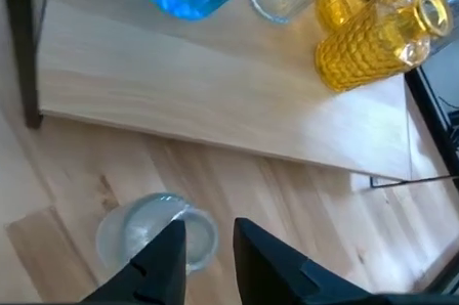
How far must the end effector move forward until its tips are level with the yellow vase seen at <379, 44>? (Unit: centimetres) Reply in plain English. Approx. 21 cm.
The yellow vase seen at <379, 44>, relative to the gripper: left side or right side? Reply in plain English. Hmm, right.
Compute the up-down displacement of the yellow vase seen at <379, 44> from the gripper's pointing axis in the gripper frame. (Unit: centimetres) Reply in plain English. 6 cm up relative to the gripper axis.
